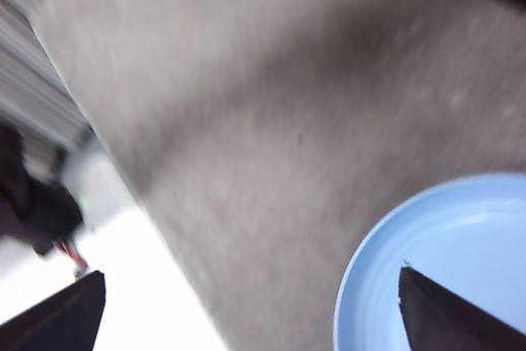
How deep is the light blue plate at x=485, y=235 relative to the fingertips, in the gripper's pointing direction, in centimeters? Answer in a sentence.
The approach-axis offset between the TCP and the light blue plate at x=485, y=235 is 15.5 cm.
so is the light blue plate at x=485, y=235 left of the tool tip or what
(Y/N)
N
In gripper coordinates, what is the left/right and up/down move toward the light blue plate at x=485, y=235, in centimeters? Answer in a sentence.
To line the gripper up with the light blue plate at x=485, y=235 in its own frame, it should move 14.9 cm right and 7.1 cm down.
